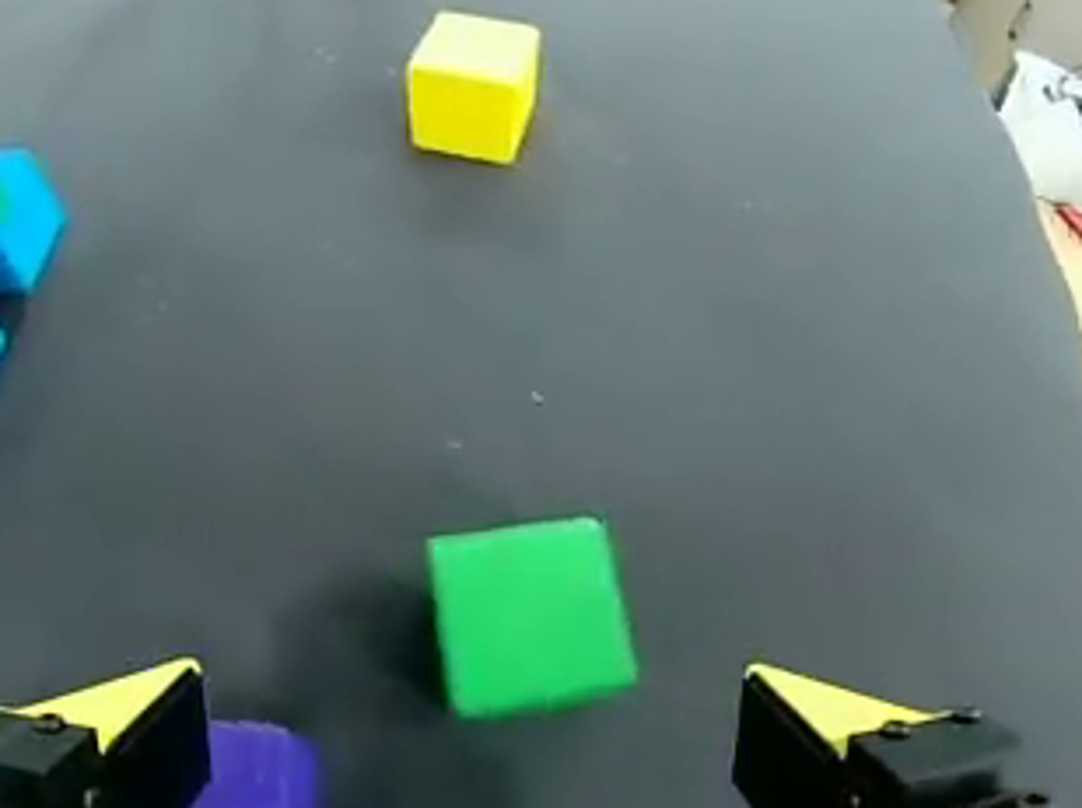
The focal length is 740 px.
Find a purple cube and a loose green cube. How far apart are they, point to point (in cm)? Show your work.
Purple cube: pixel (243, 806), depth ≈ 10.3 cm
Loose green cube: pixel (530, 620), depth ≈ 11.9 cm
Gap in the image plane ≈ 5.5 cm
Depth gap = 11.9 - 10.3 = 1.6 cm
Distance = √(gap in the image plane² + depth gap²) = √(5.5² + 1.6²) = 5.7 cm
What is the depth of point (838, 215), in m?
0.205
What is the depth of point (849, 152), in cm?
21.9
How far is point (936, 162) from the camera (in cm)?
22.1
